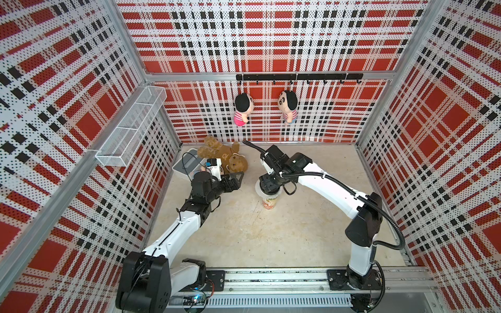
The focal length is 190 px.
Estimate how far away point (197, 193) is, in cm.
63.8
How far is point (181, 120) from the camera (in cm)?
114.1
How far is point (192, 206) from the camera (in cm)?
62.5
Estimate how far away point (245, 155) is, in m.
1.077
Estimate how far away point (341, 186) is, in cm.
50.3
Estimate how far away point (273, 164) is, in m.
0.612
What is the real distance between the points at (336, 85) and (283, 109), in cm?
31.0
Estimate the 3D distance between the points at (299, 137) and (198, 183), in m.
0.839
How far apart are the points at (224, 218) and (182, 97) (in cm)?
67.2
